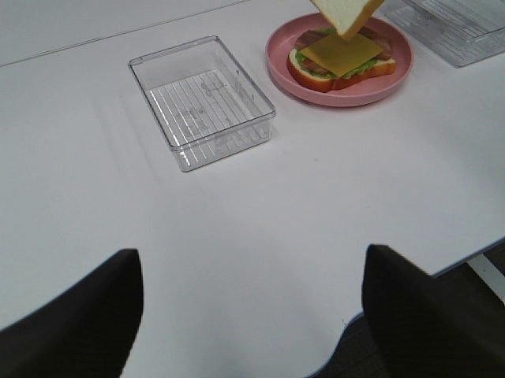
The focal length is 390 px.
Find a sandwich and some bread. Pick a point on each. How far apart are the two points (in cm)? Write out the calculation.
Sandwich: at (332, 58), depth ≈ 54.7 cm
Bread: at (384, 67), depth ≈ 55.2 cm
Difference across the image ≈ 7.5 cm
Depth difference = 55.2 - 54.7 = 0.5 cm
Total distance = √(difference across the image² + depth difference²) = √(7.5² + 0.5²) = 7.5 cm
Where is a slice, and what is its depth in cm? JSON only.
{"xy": [348, 15], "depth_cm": 46.7}
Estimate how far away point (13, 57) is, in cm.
63.4
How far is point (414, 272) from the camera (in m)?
0.099
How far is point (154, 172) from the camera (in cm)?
46.9
